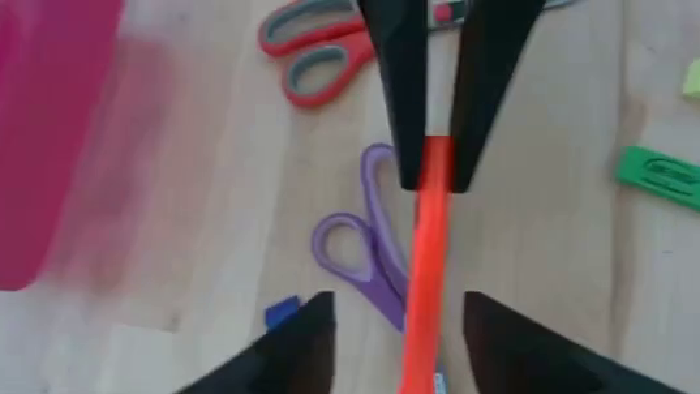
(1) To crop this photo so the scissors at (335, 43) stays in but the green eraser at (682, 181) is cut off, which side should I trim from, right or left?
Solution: Right.
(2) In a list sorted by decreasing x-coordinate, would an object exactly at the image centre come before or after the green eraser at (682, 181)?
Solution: After.
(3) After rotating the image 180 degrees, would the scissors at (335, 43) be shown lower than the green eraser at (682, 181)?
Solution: Yes.
